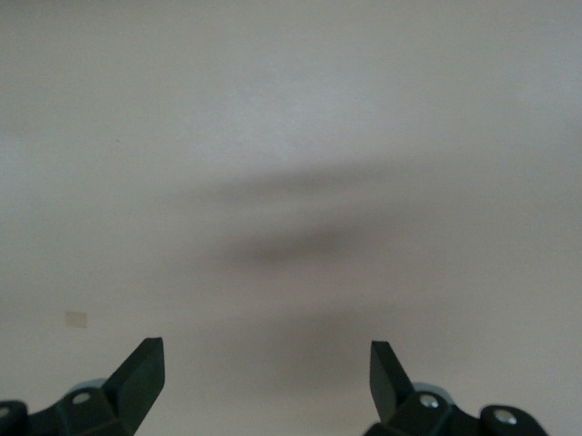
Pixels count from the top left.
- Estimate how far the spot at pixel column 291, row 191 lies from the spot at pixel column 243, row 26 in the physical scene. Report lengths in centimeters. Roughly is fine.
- 21 centimeters
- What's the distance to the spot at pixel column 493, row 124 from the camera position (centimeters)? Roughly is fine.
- About 45 centimeters from the camera.
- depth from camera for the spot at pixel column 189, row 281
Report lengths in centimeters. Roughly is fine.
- Around 49 centimeters.
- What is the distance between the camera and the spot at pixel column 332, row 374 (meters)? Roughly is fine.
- About 0.52 meters from the camera.
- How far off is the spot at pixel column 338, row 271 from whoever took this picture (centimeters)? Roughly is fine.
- Roughly 49 centimeters.
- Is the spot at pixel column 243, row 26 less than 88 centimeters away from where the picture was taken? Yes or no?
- yes
